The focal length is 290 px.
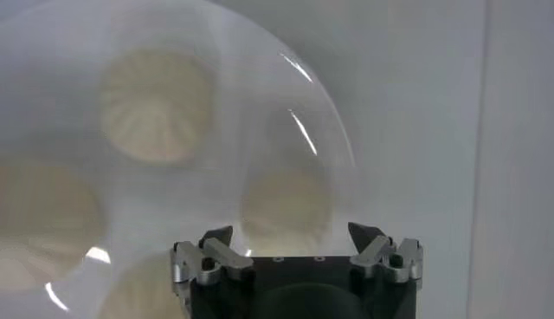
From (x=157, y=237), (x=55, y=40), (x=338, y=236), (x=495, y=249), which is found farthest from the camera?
(x=495, y=249)

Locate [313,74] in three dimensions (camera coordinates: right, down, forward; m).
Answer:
(0.030, -0.078, 0.247)

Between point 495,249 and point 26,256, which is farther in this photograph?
point 495,249

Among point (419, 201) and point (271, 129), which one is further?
point (419, 201)

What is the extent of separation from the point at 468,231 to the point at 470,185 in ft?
0.184

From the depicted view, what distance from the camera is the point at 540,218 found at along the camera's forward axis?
1.273 ft

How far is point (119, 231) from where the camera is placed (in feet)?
0.709

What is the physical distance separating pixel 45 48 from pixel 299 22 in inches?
7.76

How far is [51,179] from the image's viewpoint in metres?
0.198

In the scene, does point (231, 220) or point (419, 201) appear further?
point (419, 201)

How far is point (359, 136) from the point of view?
11.33 inches

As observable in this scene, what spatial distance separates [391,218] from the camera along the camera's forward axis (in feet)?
0.998

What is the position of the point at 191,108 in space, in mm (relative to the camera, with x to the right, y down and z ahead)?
(-70, -45, 227)

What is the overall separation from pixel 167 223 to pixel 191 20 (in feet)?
0.515

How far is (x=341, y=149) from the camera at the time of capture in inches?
10.36

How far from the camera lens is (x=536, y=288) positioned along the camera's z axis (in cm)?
39.0

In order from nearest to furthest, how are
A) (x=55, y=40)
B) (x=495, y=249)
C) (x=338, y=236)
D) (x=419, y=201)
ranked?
(x=55, y=40), (x=338, y=236), (x=419, y=201), (x=495, y=249)

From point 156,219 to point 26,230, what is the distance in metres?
0.081

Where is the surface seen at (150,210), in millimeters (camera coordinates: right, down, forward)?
(-101, 36, 223)

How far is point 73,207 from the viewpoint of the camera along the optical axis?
0.203 metres

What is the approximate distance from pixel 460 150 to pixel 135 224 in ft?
1.149

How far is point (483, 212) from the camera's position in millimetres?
351

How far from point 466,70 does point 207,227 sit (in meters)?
0.338
